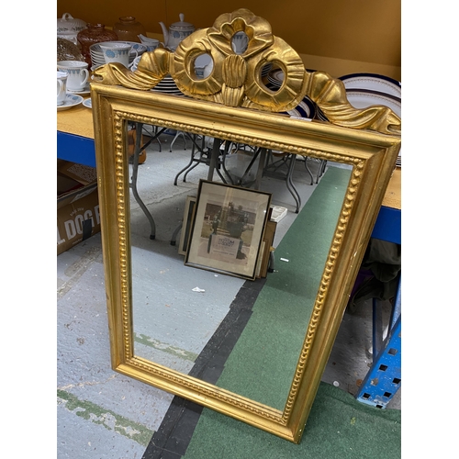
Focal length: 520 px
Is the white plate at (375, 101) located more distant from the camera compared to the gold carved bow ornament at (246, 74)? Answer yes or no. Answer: yes
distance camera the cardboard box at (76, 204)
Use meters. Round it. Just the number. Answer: 1.8
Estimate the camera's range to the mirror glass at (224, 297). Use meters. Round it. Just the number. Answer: 1.4
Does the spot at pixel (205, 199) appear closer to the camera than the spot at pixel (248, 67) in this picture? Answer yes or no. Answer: no
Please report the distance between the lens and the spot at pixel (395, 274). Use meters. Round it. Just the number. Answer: 1.5
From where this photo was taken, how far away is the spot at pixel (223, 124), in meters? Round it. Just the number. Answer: 1.0
